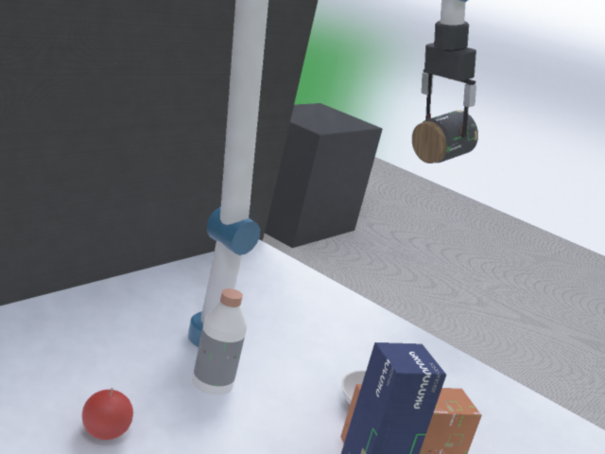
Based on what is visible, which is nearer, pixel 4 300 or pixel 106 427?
pixel 106 427

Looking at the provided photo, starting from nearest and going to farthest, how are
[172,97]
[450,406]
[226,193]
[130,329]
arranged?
[450,406] < [226,193] < [130,329] < [172,97]

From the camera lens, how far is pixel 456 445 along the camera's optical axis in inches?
42.49

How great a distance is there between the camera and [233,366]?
44.12 inches

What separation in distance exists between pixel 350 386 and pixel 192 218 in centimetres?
47.5

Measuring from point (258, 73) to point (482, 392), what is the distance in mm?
647

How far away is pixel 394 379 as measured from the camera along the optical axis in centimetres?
89.6

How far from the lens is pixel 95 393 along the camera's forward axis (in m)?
0.98

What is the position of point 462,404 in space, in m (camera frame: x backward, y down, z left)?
(-1.083, 0.244, -0.220)

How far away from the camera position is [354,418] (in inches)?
38.70

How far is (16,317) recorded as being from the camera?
1.19 meters

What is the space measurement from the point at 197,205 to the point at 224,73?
255 mm

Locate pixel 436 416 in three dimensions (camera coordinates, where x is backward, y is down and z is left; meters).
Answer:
(-1.048, 0.252, -0.178)

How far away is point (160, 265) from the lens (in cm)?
146.4

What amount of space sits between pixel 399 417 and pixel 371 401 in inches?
1.53

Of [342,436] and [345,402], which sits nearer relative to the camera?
[342,436]

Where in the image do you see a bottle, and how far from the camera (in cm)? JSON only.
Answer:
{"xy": [220, 345], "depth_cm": 109.5}

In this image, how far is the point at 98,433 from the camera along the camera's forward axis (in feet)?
3.15

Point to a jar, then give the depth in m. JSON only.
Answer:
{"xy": [443, 137], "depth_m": 1.442}
